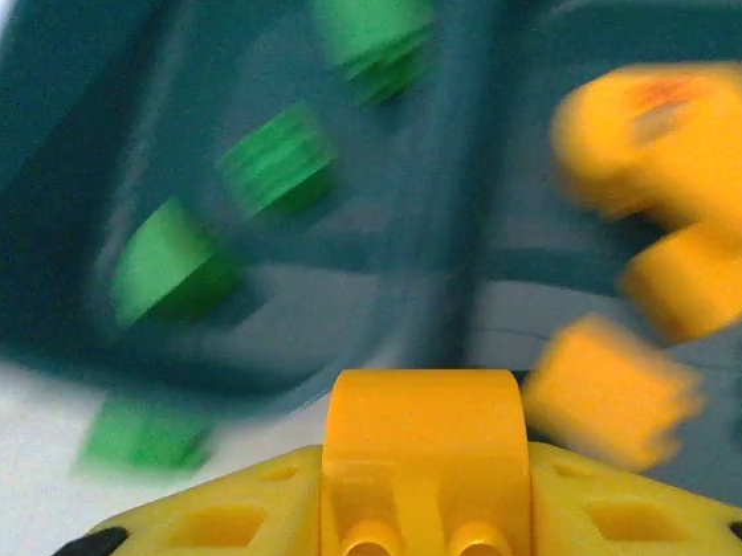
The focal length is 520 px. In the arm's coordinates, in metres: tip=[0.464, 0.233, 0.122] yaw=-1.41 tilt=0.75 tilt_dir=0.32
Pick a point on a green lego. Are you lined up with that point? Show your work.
Green lego: pixel (174, 274)
Spot straight below the gripper: (424, 471)
Offset right in the image ~ -0.103 m
Offset up in the image ~ 0.061 m
Image right, in the arm's axes = (cos(yaw), sin(yaw)) = (cos(-1.41), sin(-1.41)) = (0.160, -0.987)
Image up, in the arm's axes = (-sin(yaw), cos(yaw)) = (0.987, 0.160)
Move = offset right * image right + offset up * image up = -0.103 * (0.160, -0.987) + 0.061 * (0.987, 0.160) = (0.044, 0.111) m
New position = tip + move = (0.464, 0.233) + (0.044, 0.111) = (0.508, 0.344) m
Length of the move = sqrt(0.044**2 + 0.111**2) = 0.119 m
Lined up (within 0.02 m)? 0.119 >= 0.02, so no
